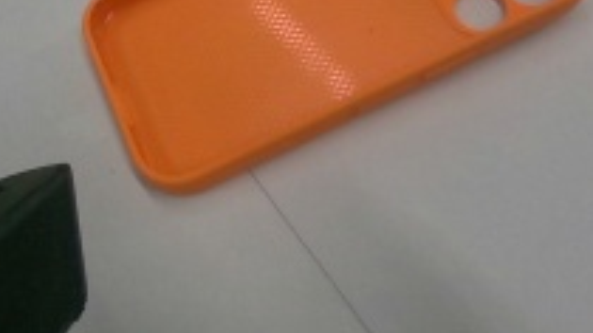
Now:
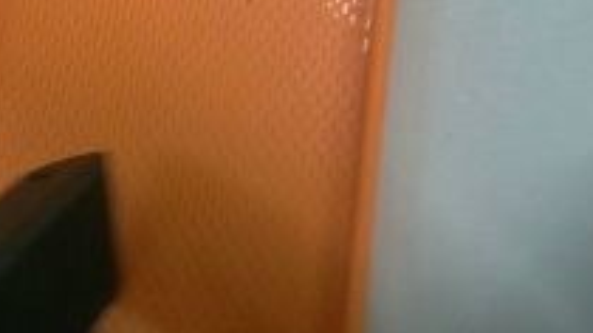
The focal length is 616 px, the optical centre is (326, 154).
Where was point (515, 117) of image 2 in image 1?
[591, 155]
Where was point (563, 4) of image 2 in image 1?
out of view
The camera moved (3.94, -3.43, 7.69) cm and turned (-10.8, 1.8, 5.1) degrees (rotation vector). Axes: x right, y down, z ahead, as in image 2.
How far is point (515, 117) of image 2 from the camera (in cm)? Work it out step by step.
Match in image 1: (591, 155)
Lens distortion: small
With the camera's turn undone = (591, 155) rotated by (10.8, -1.8, -5.1) degrees = (567, 15)
Disparity in y = 15 − 117 = -102 px
Pixels from centre = 15 − 154 = -139 px
Depth = (focal length × move down − pixels from centre × move ahead) / disparity = (616 × (-3.43) − (-139) × 7.69) / (-102) = (-2112.88 − (-1068.91)) / (-102) = -1043.97 / (-102) = 10.2 cm
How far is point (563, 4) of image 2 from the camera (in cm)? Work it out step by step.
Match in image 1: out of view, so can't triangulate
Estimated depth ≈ 10.6 cm
